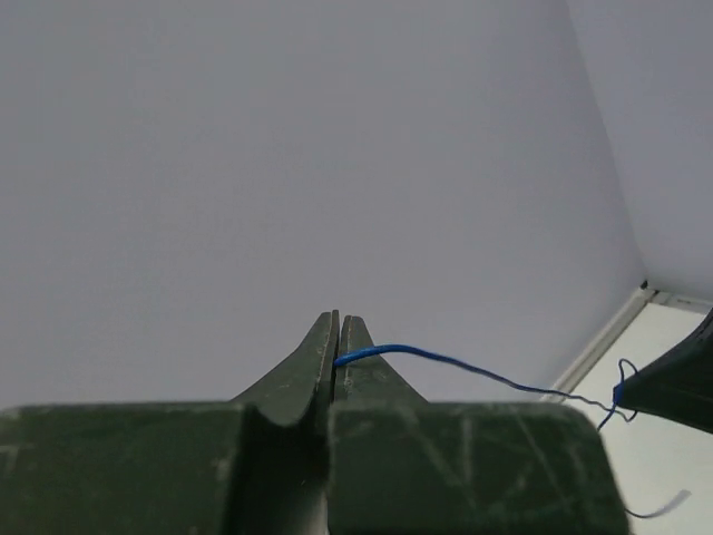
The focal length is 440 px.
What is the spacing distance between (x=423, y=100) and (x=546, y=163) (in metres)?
0.263

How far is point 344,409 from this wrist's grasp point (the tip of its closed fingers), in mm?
116

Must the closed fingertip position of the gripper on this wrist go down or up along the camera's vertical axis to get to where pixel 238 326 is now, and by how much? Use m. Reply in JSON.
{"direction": "down", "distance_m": 0.047}

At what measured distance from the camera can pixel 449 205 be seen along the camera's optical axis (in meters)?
0.642

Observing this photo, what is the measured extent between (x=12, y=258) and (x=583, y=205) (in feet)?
2.727

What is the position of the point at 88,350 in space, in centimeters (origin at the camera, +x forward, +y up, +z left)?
(45.2, -8.0, 28.4)

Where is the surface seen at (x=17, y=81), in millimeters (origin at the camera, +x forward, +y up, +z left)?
(393, 175, 312)

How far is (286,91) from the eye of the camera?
0.505 meters

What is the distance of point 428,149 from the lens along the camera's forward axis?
60.8 centimetres

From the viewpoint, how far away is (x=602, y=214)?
0.813 metres

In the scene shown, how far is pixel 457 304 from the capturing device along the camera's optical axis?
0.681 meters

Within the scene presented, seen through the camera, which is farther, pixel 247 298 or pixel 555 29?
pixel 555 29

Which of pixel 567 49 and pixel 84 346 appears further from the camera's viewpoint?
pixel 567 49

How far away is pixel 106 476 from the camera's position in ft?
0.099

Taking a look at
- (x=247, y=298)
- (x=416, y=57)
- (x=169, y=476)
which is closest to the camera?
(x=169, y=476)

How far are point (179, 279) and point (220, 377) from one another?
0.423ft

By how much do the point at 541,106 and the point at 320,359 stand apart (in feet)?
2.387

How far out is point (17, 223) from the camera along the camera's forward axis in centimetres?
40.9

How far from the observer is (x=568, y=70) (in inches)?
27.96

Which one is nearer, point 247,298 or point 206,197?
point 206,197

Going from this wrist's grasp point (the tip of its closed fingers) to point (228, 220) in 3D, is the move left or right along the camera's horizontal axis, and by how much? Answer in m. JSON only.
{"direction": "left", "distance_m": 0.144}

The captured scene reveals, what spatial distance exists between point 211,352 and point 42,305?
0.174 m

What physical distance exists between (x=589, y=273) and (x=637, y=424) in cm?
27.7

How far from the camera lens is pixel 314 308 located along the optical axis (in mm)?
567

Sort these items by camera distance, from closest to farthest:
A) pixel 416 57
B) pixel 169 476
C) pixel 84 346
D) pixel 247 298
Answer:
1. pixel 169 476
2. pixel 84 346
3. pixel 247 298
4. pixel 416 57

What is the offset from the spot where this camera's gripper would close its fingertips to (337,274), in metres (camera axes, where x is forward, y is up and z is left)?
(0.425, 0.015, 0.024)

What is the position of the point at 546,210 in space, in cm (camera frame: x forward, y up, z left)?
(74.0, 10.8, -31.8)
